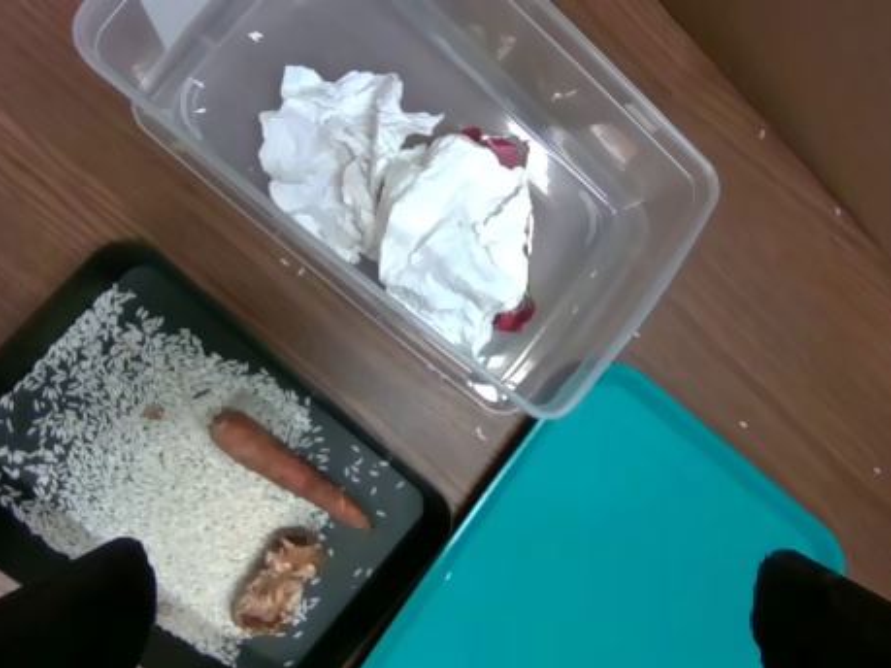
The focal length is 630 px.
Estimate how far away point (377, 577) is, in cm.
42.8
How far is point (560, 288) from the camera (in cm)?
45.9
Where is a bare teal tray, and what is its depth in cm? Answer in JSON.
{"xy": [581, 601], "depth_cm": 46.8}
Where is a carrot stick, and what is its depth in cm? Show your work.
Position in the image: (245, 439)
Opposite edges: (214, 417), (364, 529)
Span in the image = sqrt((364 - 214)**2 + (529 - 417)**2) = 187 px
Actual span ~ 12.0 cm
Depth = focal length * actual span / span in the image = 630 * 12.0 / 187 = 40.4 cm
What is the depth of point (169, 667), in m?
0.388
